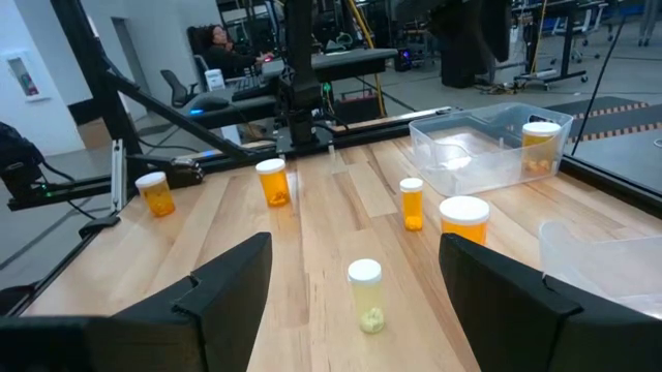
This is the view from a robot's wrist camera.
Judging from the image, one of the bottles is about 3.0 in long.
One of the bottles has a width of 1.6 in.
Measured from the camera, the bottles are 20.9 in away.
